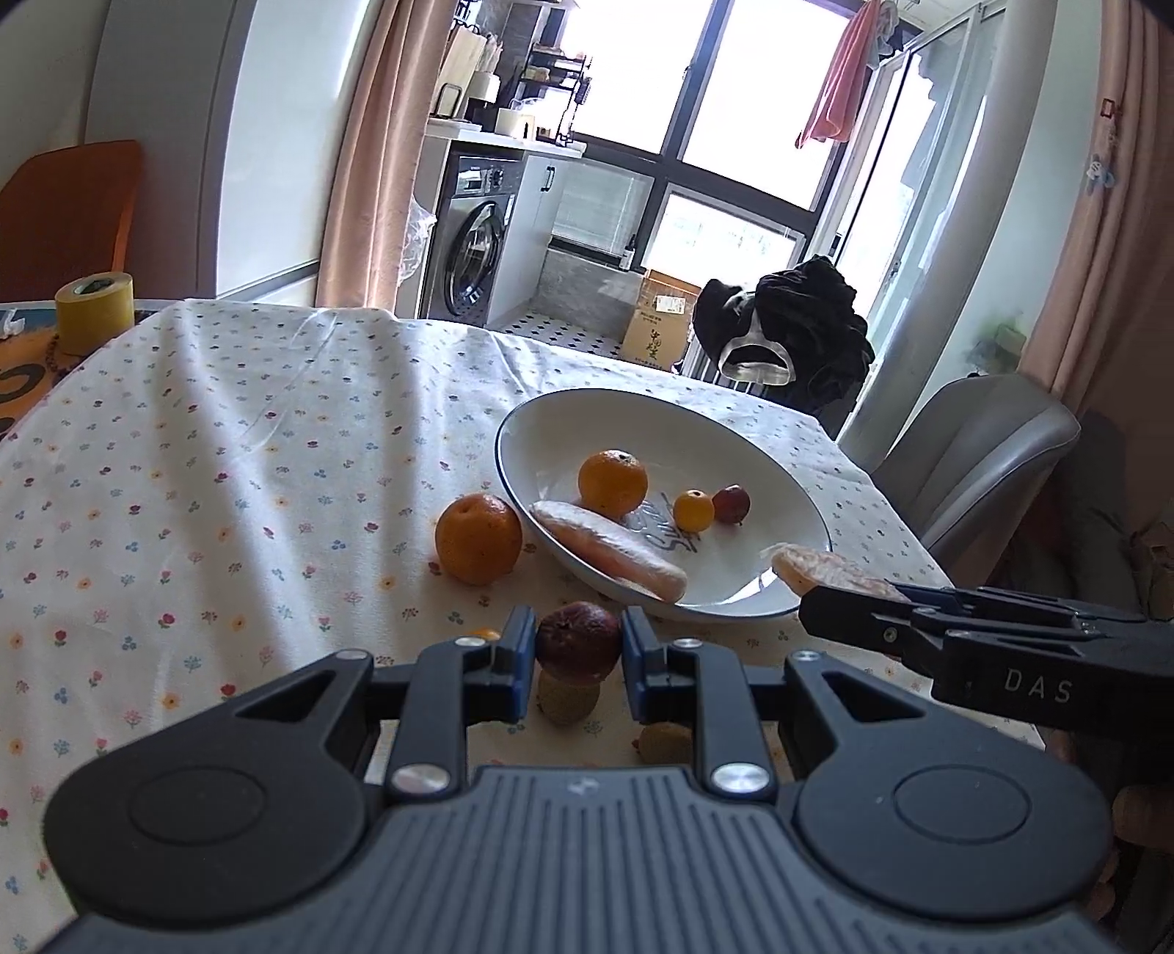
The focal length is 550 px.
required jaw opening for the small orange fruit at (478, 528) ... 4.1 centimetres.
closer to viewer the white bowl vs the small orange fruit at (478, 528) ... The small orange fruit.
